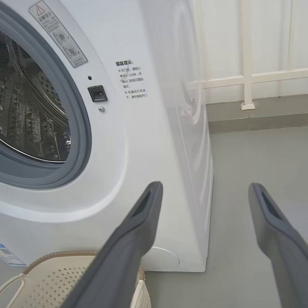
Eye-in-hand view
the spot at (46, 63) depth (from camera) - 30 cm
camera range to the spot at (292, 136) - 87 cm
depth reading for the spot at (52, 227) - 50 cm
